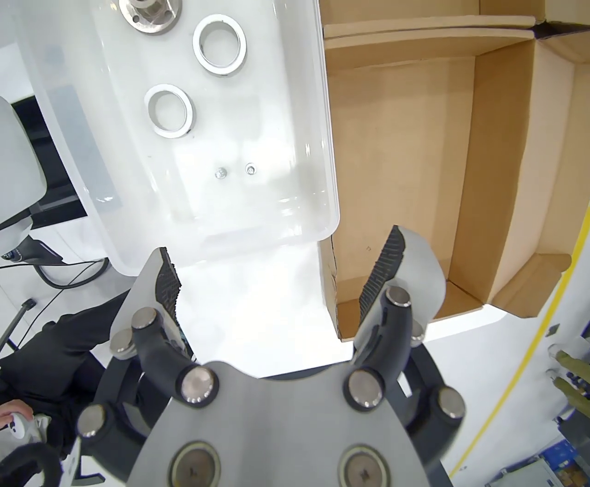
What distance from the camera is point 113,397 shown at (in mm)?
66

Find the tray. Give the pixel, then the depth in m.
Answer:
[327, 137], 0.163 m

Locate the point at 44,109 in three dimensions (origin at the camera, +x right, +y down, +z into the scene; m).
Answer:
(-0.164, -0.085, 0.138)

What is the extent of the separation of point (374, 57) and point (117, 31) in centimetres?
24.7

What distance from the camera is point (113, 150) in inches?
9.34

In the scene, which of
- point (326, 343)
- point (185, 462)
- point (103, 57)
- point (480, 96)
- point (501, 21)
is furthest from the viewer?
point (326, 343)

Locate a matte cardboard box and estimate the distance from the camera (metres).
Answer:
(405, 162), 0.268 metres

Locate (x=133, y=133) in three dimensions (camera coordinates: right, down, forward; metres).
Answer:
(-0.162, -0.109, 0.233)

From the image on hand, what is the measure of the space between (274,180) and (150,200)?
5.82 inches

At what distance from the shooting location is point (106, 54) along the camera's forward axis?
0.662 ft

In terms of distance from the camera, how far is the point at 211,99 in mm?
227

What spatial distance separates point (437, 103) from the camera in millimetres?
244

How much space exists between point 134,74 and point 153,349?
0.27 m

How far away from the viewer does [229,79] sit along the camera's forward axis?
0.22m

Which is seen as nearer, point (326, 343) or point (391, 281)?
point (391, 281)

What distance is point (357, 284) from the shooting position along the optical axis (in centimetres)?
33.4

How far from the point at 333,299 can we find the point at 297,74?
0.25 m

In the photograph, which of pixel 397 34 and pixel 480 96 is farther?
pixel 480 96

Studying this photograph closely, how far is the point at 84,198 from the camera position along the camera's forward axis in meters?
0.16

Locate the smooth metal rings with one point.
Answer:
[198, 47]
